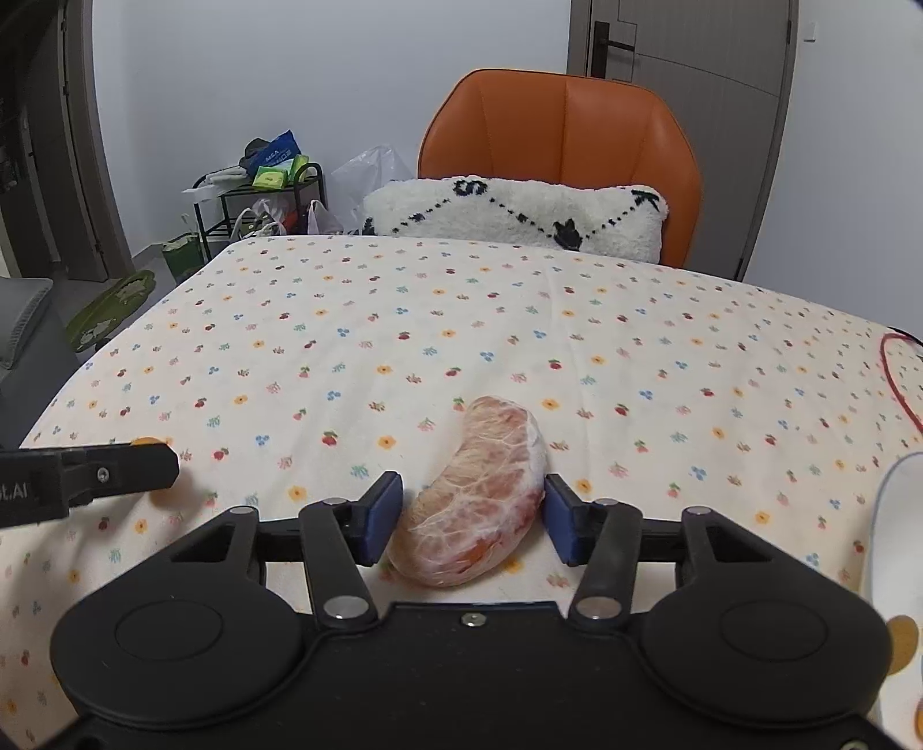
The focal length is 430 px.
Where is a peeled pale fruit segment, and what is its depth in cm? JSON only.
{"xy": [472, 517], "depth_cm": 12.2}
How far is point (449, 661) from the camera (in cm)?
4.7
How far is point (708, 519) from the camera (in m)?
0.082
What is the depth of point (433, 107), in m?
1.430
